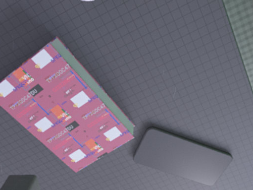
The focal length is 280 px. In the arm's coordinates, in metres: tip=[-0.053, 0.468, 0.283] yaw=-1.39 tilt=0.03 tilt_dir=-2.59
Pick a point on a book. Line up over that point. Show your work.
Book: pixel (63, 106)
Going straight down, the gripper lands at: (154, 3)
Offset right in the picture ≈ -0.127 m
Offset up in the picture ≈ -0.129 m
Picture right, in the arm's axes = (cos(yaw), sin(yaw)) = (cos(-1.39), sin(-1.39)) = (0.180, -0.984)
Picture up, in the arm's axes = (-sin(yaw), cos(yaw)) = (0.984, 0.180)
Move = offset right × picture right + offset up × picture up = -0.127 × (0.180, -0.984) + (-0.129) × (0.984, 0.180) = (-0.150, 0.102) m
New position = tip + move = (-0.053, 0.468) + (-0.150, 0.102) = (-0.203, 0.570) m
Length of the move = √((-0.150)² + 0.102²) = 0.181 m
Already lined up (within 0.02 m)? 0.181 ≥ 0.02, so no
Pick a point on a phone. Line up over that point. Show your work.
Phone: pixel (181, 156)
Going straight down, the gripper lands at: (154, 3)
Offset right in the picture ≈ 0.046 m
Offset up in the picture ≈ -0.242 m
Picture right, in the arm's axes = (cos(yaw), sin(yaw)) = (cos(-1.39), sin(-1.39)) = (0.180, -0.984)
Picture up, in the arm's axes = (-sin(yaw), cos(yaw)) = (0.984, 0.180)
Move = offset right × picture right + offset up × picture up = 0.046 × (0.180, -0.984) + (-0.242) × (0.984, 0.180) = (-0.230, -0.089) m
New position = tip + move = (-0.053, 0.468) + (-0.230, -0.089) = (-0.283, 0.379) m
Length of the move = √((-0.230)² + (-0.089)²) = 0.247 m
Already lined up (within 0.02 m)? 0.247 ≥ 0.02, so no
